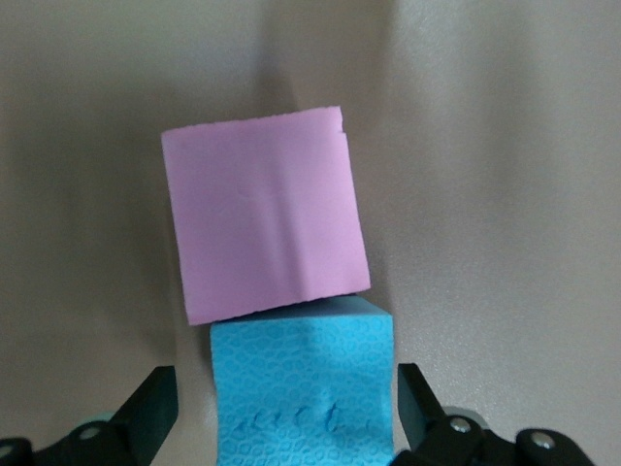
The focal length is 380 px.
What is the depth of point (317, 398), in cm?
12.4
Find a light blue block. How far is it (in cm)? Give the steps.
Pixel: (303, 371)
Edge pixels: (215, 381), (390, 381)
Apparent size = 390 - 215 = 175 px
True size ≈ 5.8 cm
Depth = focal length * true size / apparent size = 380 * 5.8 / 175 = 12.6 cm
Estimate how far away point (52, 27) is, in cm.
19.2
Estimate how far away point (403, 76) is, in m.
0.189
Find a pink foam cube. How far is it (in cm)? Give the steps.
Pixel: (262, 186)
Edge pixels: (249, 120), (279, 305)
Apparent size = sqrt((279 - 249)^2 + (305 - 120)^2) = 187 px
True size ≈ 6.2 cm
Depth = focal length * true size / apparent size = 380 * 6.2 / 187 = 12.6 cm
